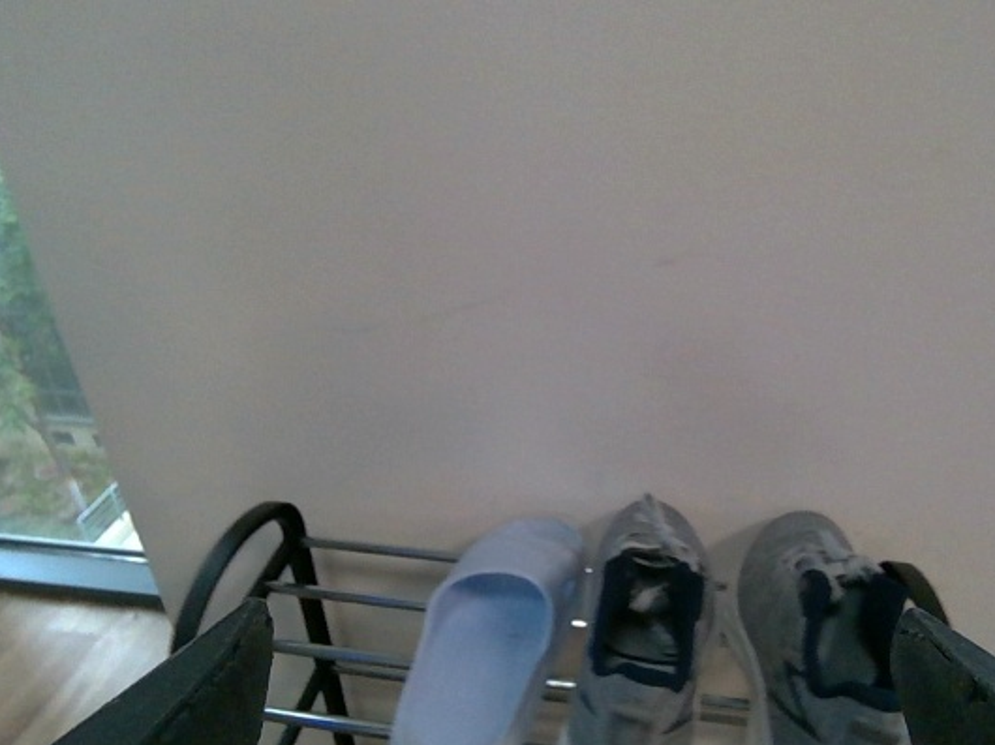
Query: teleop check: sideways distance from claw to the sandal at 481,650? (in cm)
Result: Maybe 4 cm to the left.
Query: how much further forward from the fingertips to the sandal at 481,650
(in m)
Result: Something like 0.29 m.
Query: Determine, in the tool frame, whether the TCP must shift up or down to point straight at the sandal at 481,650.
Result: It's down.
